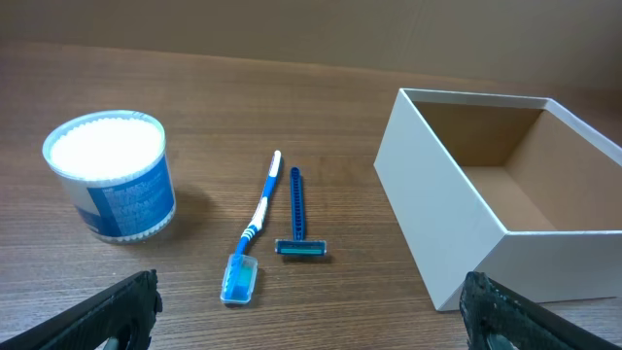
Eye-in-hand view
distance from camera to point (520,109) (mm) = 356
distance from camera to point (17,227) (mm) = 264
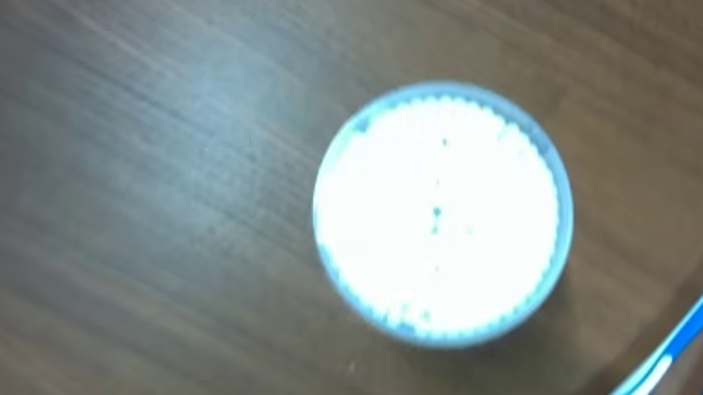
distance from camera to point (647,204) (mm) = 260
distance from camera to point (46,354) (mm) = 260
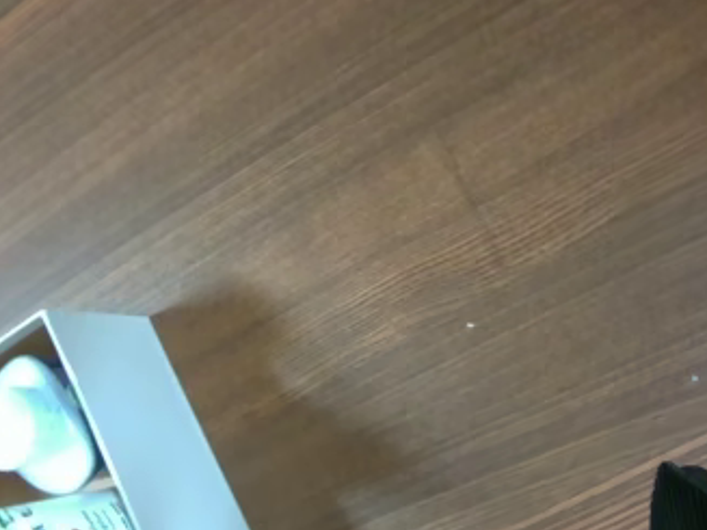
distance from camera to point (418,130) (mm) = 438
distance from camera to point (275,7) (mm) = 477
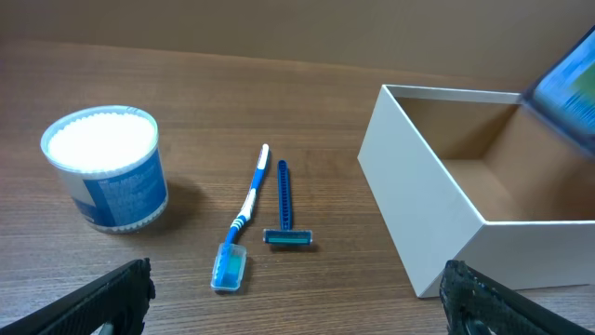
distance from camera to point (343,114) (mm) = 465
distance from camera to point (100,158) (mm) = 223
